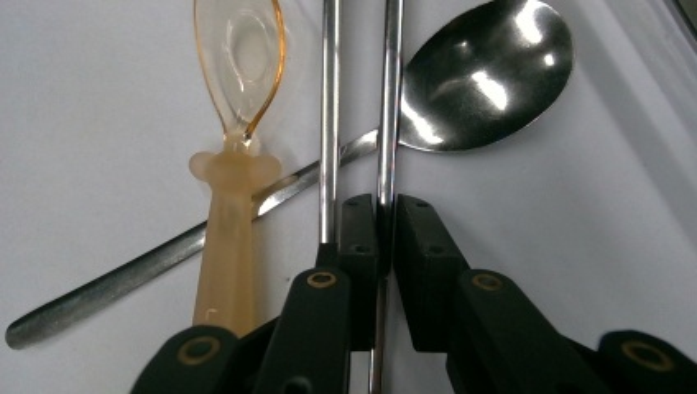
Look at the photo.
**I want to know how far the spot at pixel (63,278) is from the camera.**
0.114 m

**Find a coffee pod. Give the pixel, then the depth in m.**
coffee pod not visible

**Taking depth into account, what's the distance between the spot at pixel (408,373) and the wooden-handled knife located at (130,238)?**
wooden-handled knife not found

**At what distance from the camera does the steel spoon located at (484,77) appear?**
0.096 m

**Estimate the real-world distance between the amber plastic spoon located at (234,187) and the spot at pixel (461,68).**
0.071 m

